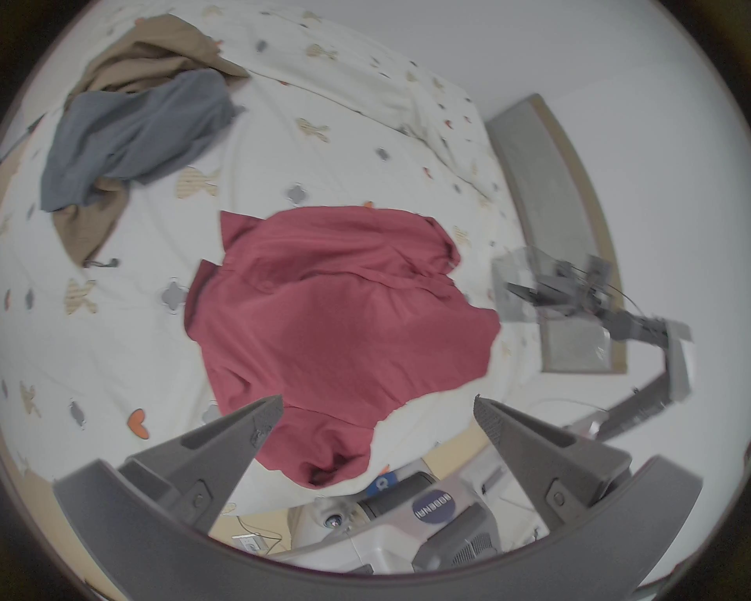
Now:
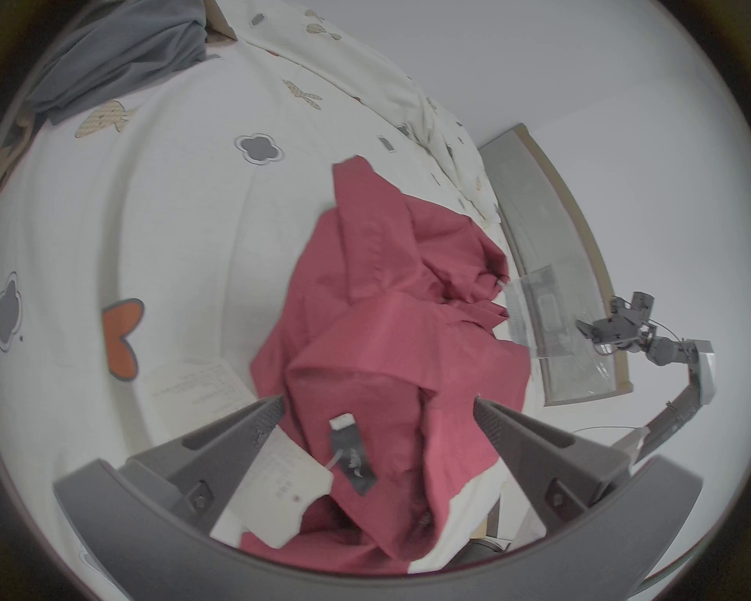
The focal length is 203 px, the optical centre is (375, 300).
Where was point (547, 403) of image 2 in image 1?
[544, 369]
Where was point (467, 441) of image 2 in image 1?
[425, 364]
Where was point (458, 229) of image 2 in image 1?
[419, 230]
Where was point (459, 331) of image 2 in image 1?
[411, 293]
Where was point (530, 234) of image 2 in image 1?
[539, 208]
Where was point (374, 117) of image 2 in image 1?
[374, 127]
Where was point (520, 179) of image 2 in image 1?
[533, 151]
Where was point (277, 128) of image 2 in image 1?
[302, 175]
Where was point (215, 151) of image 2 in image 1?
[272, 203]
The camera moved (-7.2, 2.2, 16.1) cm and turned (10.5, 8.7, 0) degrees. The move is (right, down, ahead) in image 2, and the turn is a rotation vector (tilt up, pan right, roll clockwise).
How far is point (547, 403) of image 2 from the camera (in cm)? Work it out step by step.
Match in image 1: (544, 369)
Lens distortion: too large to triangulate
Depth by eye ≈ 67.8 cm
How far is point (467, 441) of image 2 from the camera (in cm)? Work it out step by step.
Match in image 1: (425, 364)
Lens distortion: too large to triangulate
Depth by eye ≈ 20.6 cm
